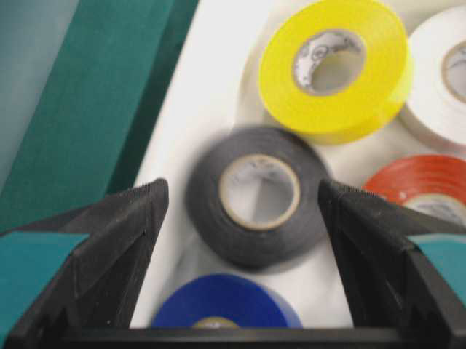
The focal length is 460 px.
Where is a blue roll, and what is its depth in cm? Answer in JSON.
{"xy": [225, 302], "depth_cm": 19.8}
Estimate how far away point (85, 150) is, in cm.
26.0
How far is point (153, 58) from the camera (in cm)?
26.9
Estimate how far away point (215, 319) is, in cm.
19.7
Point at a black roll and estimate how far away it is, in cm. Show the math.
Location: (211, 218)
Edges: (222, 137), (297, 257)
Size in pixels = sqrt((297 - 222)^2 + (257 - 137)^2) = 142 px
True size ≈ 7.2 cm
Distance = focal length * true size / size in pixels = 460 * 7.2 / 142 = 23.3 cm
